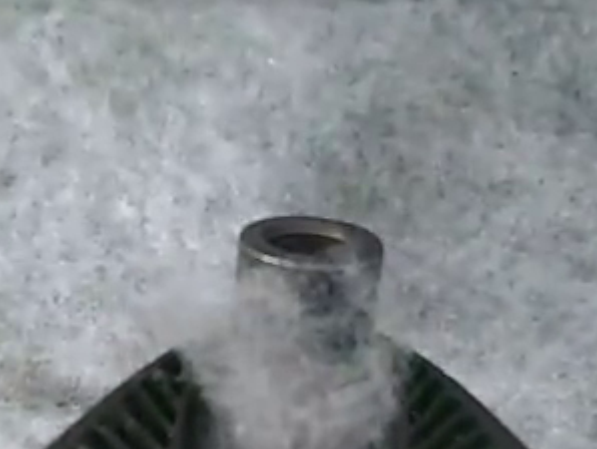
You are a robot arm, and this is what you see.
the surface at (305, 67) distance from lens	140 mm
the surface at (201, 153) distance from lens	144 mm
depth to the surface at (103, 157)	145 mm
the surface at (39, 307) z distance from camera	152 mm
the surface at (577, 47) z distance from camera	135 mm
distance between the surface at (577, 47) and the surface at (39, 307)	96 mm
